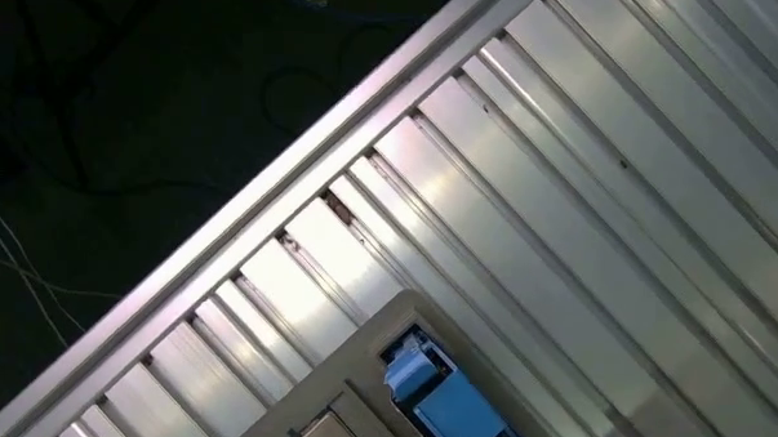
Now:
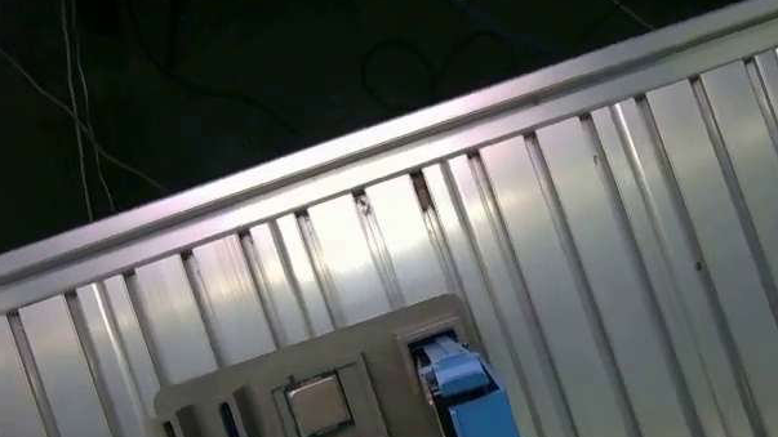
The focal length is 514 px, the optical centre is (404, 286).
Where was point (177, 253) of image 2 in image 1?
[138, 362]
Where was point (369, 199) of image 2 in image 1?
[292, 235]
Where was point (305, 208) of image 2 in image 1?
[237, 269]
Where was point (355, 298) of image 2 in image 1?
[319, 332]
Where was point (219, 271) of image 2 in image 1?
[184, 361]
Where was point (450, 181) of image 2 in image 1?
[360, 186]
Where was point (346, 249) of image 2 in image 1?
[292, 290]
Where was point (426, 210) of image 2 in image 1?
[350, 223]
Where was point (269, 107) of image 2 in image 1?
[192, 181]
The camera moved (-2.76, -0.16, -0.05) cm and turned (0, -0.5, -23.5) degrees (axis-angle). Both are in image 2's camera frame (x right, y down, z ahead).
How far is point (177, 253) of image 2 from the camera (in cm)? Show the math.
Same point in image 1: (138, 362)
Lens distortion: small
With the camera's turn undone = (138, 362) rotated by (0, 0.5, 23.5) degrees = (135, 251)
Shift in x = 135 − 177 = -42 px
Pixels from centre = 135 − 404 = -269 px
Depth = (focal length × move right − pixels from centre × move ahead) / shift = (514 × (-2.76) − (-269) × (-0.05)) / (-42) = (-1418.64 − 13.45) / (-42) = -1432.09 / (-42) = 34.1 cm
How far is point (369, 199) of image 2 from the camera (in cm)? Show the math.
Same point in image 1: (292, 235)
Lens distortion: small
With the camera's turn undone = (292, 235) rotated by (0, 0.5, 23.5) degrees = (326, 196)
Shift in x = 326 − 369 = -43 px
Pixels from centre = 326 − 404 = -78 px
Depth = (focal length × move right − pixels from centre × move ahead) / shift = (514 × (-2.76) − (-78) × (-0.05)) / (-43) = (-1418.64 − 3.9) / (-43) = -1422.54 / (-43) = 33.1 cm
